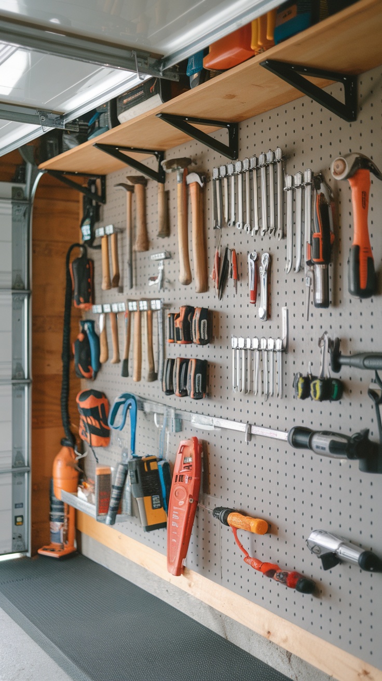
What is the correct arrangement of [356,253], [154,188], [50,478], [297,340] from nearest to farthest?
[356,253], [297,340], [154,188], [50,478]

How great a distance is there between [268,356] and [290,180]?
718mm

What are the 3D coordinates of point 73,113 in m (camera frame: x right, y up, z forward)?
(-0.51, 0.98, 2.64)

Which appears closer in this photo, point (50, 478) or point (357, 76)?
point (357, 76)

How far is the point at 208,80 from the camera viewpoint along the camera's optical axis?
235 centimetres

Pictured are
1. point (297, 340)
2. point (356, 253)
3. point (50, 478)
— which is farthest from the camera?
point (50, 478)

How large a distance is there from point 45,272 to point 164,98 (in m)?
2.02

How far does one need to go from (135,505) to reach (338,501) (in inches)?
58.4

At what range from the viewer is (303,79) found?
6.67 ft

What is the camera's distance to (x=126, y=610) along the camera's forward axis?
3.31m

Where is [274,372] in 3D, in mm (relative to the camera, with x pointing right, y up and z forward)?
(346, -132, 2529)

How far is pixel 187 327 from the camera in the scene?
2.95 m

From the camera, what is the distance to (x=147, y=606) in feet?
11.0

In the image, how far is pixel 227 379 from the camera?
9.23 feet

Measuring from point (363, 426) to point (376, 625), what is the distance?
0.67 m

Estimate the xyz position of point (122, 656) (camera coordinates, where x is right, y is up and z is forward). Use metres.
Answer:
(-0.32, -1.47, 2.83)

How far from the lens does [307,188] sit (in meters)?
2.32

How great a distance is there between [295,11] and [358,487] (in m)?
1.59

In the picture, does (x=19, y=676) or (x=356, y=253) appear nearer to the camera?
(x=356, y=253)

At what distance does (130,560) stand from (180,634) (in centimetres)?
78

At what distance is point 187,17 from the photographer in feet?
5.96

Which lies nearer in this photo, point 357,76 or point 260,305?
point 357,76

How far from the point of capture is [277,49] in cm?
185
